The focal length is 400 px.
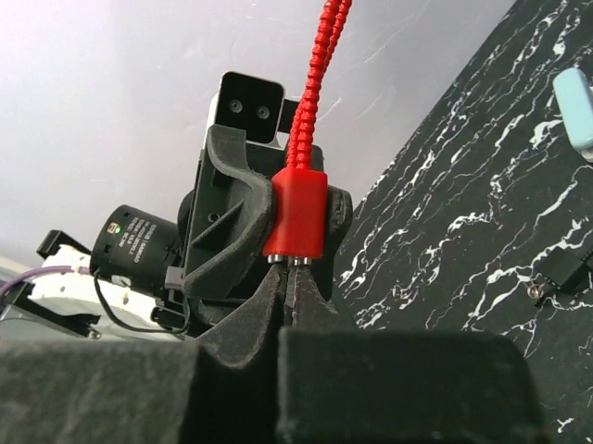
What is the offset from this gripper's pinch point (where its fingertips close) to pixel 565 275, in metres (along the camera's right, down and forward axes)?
(0.249, 0.030, 0.206)

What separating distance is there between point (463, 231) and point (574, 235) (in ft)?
0.451

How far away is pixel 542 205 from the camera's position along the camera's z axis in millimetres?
429

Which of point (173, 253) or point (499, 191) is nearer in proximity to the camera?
point (173, 253)

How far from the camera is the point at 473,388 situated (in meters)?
0.030

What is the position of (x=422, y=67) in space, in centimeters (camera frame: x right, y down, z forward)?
(23.2, -28.2, 72.6)

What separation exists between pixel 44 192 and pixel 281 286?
0.717 m

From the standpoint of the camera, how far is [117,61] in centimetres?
63.5

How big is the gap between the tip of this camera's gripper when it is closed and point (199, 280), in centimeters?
4.8

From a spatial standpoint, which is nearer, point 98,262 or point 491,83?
point 98,262

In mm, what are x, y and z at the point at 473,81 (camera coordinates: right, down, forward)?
(291, -230, 647)

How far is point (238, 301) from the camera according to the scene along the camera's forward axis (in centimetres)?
19.6

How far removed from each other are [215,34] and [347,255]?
427mm

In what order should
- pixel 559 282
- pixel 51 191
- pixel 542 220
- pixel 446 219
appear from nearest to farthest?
pixel 559 282, pixel 542 220, pixel 446 219, pixel 51 191

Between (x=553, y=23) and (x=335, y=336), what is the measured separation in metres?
0.701

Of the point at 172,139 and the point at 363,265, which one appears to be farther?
the point at 172,139

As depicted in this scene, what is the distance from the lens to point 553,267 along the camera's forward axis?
0.368 m

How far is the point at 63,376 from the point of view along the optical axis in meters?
0.032

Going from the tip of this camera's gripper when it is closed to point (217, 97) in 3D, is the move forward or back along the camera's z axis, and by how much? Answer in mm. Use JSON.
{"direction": "forward", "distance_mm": 110}

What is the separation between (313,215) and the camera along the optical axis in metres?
0.137

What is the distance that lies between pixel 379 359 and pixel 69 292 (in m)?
0.440

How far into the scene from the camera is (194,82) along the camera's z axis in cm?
66.8

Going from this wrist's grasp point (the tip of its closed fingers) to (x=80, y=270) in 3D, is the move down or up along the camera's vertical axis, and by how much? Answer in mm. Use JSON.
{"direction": "down", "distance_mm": 30}

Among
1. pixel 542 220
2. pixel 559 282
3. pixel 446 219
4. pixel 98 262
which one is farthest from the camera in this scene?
pixel 446 219

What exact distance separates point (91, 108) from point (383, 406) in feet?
2.417

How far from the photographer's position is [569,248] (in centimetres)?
38.1

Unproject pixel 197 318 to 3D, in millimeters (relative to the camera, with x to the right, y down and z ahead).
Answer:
(-76, 75, 312)
